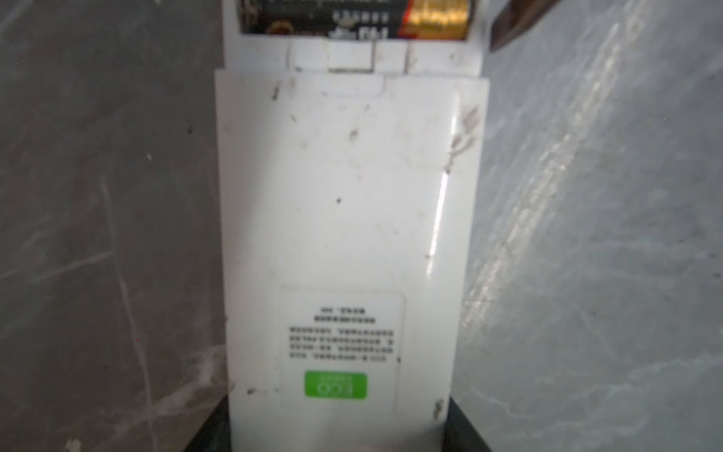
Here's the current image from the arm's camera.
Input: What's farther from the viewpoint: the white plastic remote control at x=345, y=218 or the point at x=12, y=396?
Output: the point at x=12, y=396
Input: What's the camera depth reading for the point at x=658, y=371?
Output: about 9.6 centimetres
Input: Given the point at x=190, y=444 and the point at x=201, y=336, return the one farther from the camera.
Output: the point at x=201, y=336
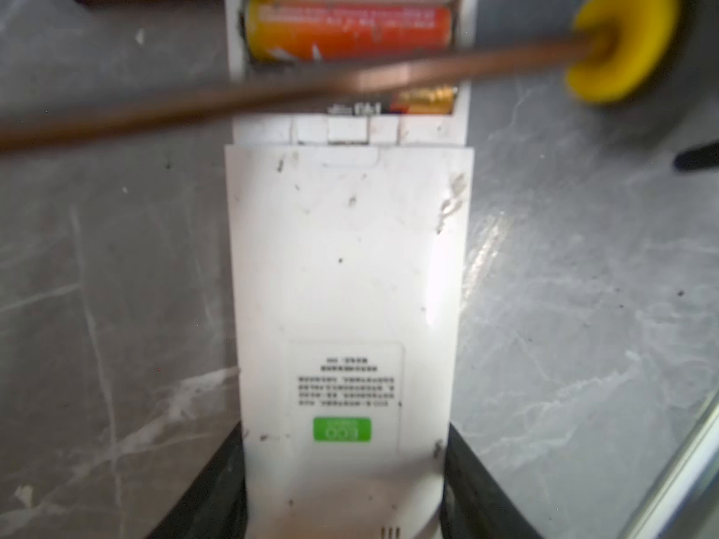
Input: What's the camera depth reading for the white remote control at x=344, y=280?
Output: about 7.0 centimetres
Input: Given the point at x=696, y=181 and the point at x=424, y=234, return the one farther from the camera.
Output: the point at x=696, y=181
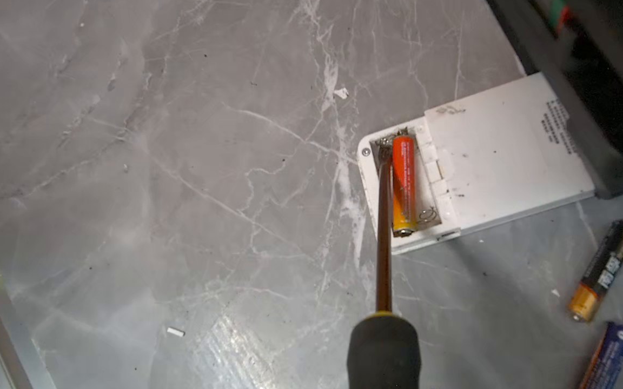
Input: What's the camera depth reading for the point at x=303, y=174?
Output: about 19.1 centimetres
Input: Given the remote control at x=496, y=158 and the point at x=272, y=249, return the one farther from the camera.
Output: the point at x=272, y=249
